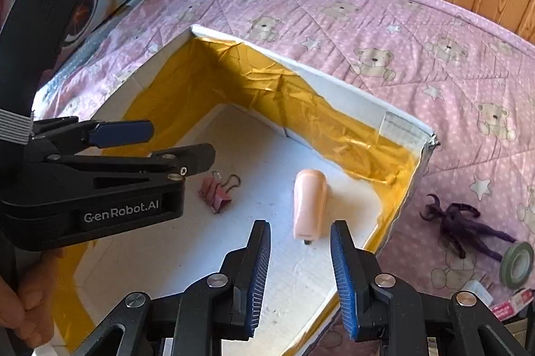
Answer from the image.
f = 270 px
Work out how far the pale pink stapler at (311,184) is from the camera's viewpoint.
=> 9 in
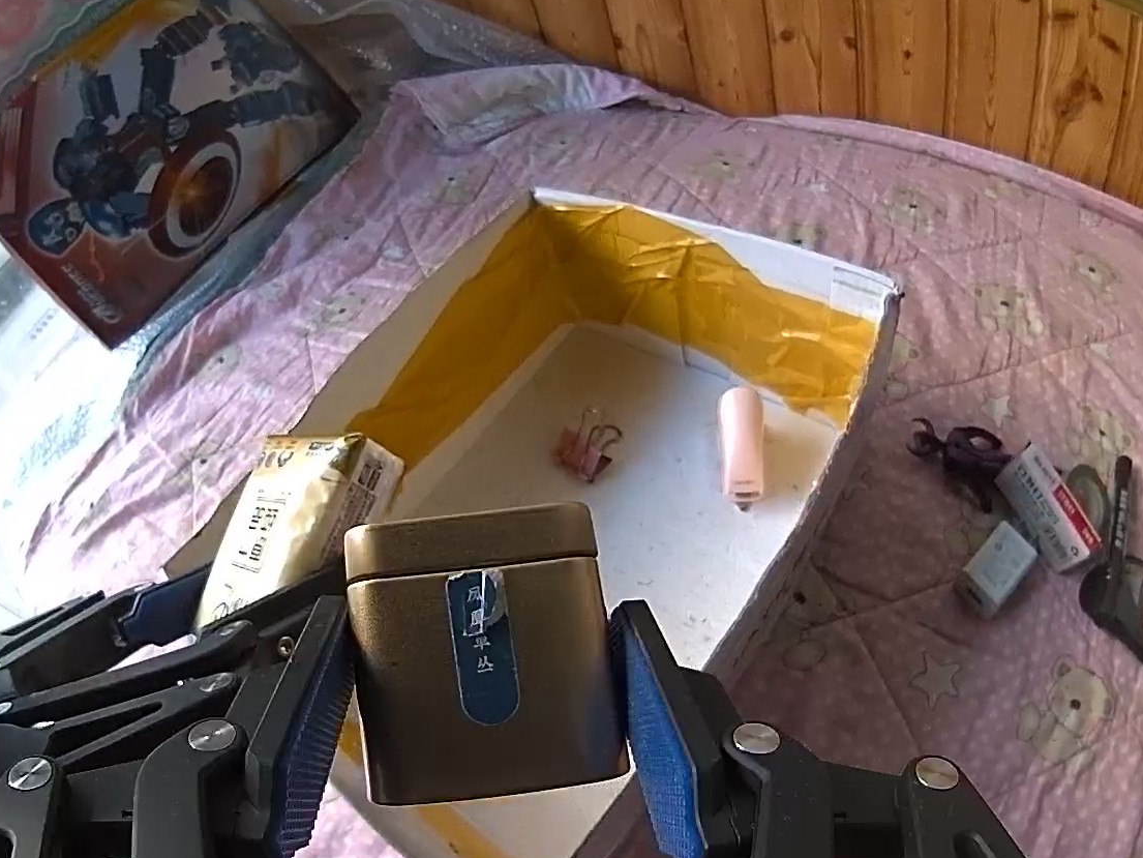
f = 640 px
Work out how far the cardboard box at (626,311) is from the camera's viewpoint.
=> 16 in
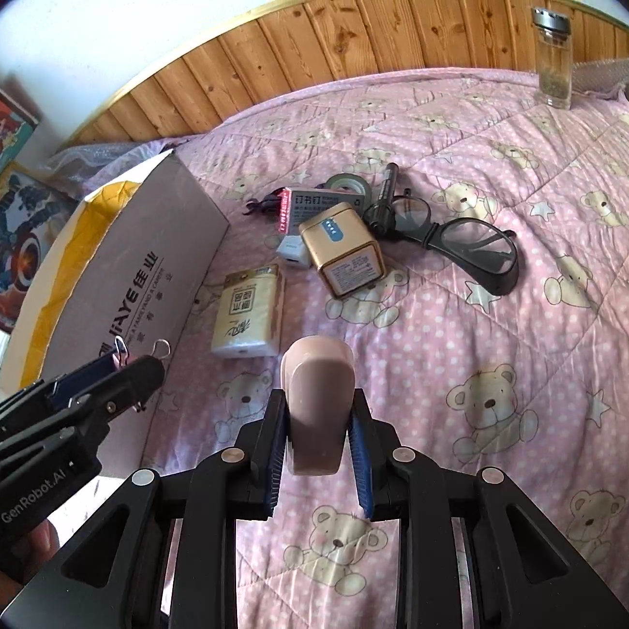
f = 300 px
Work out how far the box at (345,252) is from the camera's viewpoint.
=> 8 in
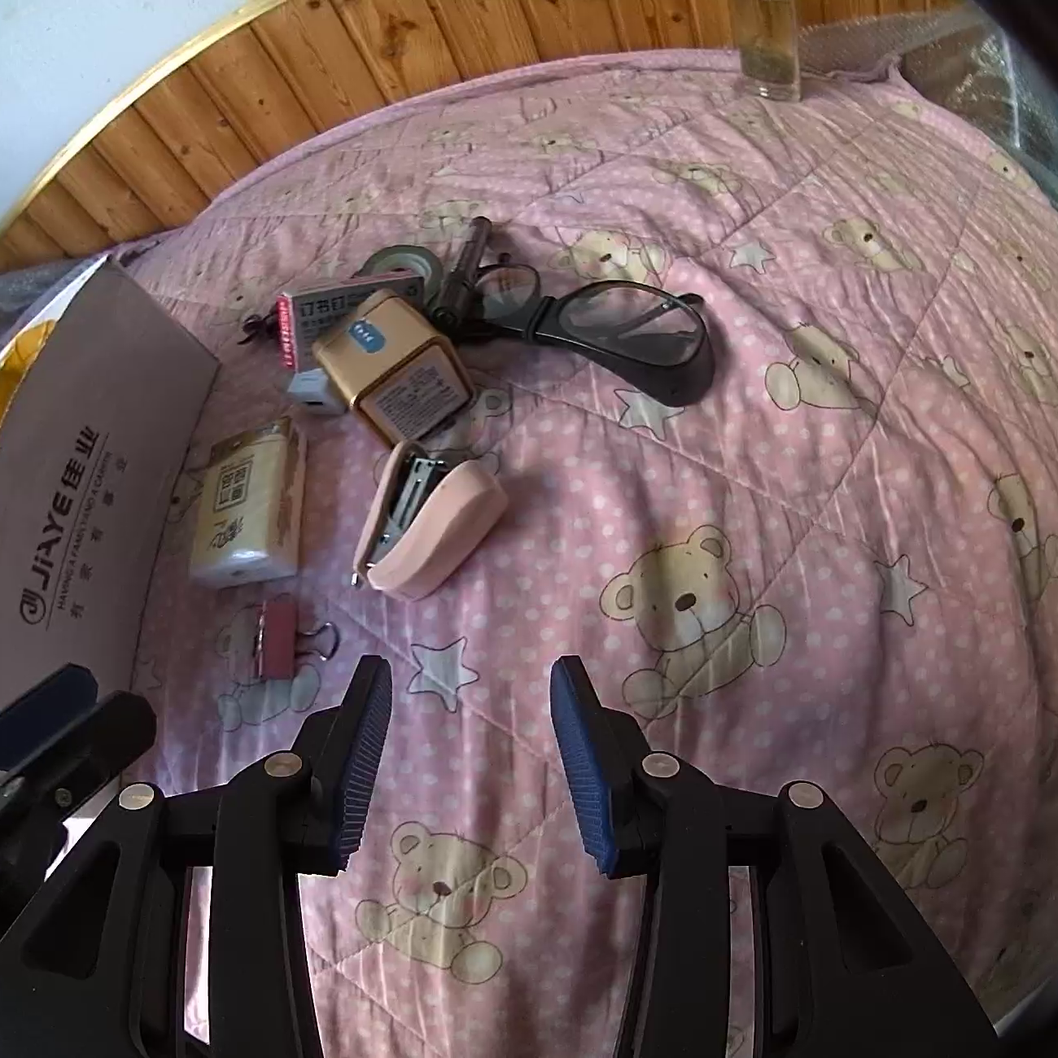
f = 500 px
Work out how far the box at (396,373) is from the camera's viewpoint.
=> 7 in
